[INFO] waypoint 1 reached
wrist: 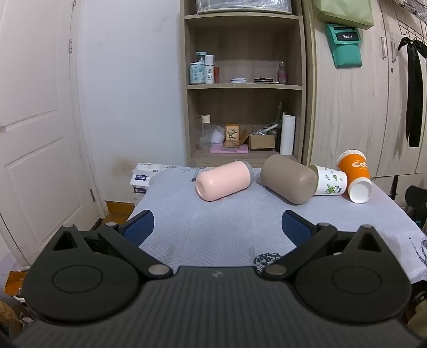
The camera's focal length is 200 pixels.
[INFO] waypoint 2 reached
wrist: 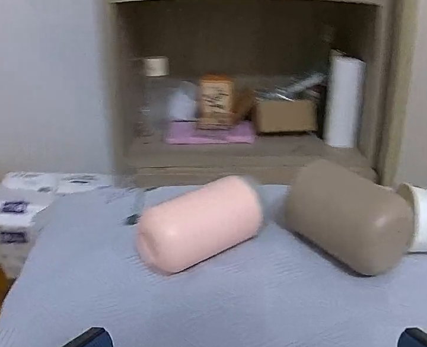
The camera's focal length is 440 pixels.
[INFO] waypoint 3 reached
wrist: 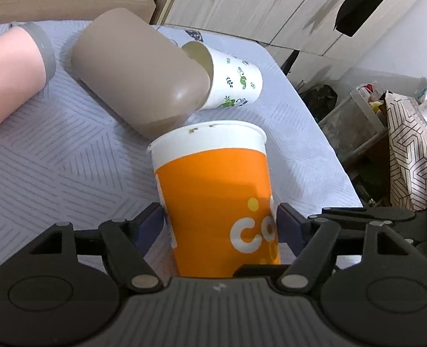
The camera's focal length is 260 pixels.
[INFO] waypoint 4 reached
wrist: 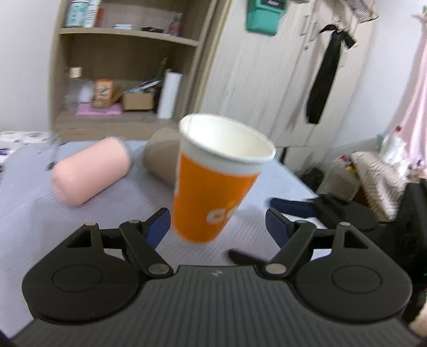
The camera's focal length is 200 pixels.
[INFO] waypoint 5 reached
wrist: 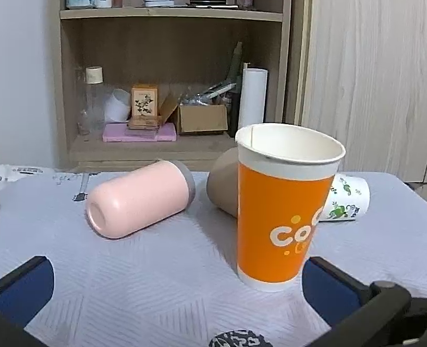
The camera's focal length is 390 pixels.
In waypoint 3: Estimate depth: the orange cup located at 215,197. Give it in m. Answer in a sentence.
The z-distance from the camera to the orange cup located at 215,197 is 0.139 meters.
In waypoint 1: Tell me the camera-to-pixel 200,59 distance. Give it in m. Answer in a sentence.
Seen from the camera, pixel 200,59 lies at a depth of 0.778 meters.
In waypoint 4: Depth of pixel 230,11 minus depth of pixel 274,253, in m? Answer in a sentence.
The distance from the camera to pixel 230,11 exceeds that to pixel 274,253 by 0.249 meters.
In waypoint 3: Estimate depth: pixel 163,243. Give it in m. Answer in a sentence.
Looking through the camera, pixel 163,243 is about 0.183 meters away.
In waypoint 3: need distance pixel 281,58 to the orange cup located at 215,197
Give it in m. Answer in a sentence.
Taking depth into account, pixel 281,58 and the orange cup located at 215,197 are 0.887 meters apart.
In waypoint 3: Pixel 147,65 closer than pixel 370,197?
yes
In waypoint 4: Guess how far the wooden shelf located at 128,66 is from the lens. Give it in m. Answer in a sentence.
In camera coordinates, the wooden shelf located at 128,66 has a depth of 0.736 meters.
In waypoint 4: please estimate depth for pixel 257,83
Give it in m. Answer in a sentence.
Pixel 257,83 appears at a camera distance of 0.697 meters.
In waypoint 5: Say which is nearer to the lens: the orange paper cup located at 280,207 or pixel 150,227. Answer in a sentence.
Of the orange paper cup located at 280,207 and pixel 150,227, the lower depth value goes to the orange paper cup located at 280,207.
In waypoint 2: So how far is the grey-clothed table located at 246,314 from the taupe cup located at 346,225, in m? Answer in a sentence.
As the crow flies, the grey-clothed table located at 246,314 to the taupe cup located at 346,225 is 0.113 meters.
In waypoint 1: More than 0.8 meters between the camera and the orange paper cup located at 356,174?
no
